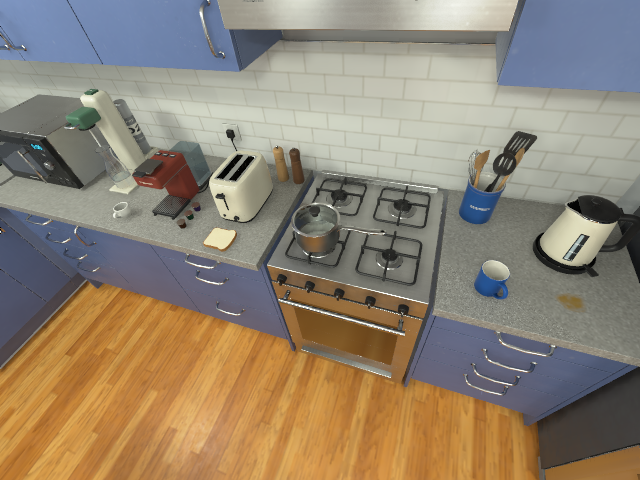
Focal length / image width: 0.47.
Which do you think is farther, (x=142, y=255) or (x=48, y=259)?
(x=48, y=259)

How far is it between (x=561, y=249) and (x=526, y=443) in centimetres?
106.8

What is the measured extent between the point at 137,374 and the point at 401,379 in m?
1.527

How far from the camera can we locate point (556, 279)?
3.378 ft

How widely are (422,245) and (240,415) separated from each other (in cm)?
131.5

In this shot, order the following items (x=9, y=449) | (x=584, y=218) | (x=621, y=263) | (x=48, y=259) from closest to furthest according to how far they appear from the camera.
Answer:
1. (x=584, y=218)
2. (x=621, y=263)
3. (x=9, y=449)
4. (x=48, y=259)

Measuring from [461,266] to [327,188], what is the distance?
68.3cm

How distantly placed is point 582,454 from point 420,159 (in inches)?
49.36

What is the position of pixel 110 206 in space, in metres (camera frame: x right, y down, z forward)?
(-0.992, -0.159, 1.484)

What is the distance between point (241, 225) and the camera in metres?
1.324

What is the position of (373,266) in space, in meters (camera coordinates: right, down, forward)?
(0.197, 0.097, 1.153)

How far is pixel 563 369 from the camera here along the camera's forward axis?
1.074 m

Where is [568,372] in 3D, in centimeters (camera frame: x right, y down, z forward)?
(85.4, 45.5, 107.7)

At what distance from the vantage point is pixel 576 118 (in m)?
1.019

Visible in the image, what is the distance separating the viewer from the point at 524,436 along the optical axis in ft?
4.938

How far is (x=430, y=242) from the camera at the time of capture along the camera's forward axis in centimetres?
120.6

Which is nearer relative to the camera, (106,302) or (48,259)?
(48,259)

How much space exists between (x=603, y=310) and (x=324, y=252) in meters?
0.895

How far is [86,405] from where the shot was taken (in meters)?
1.770

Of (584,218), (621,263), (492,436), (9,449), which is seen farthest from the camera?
(9,449)

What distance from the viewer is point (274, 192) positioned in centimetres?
145.2

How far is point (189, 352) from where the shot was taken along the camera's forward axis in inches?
75.92

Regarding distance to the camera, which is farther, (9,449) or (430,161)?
(9,449)
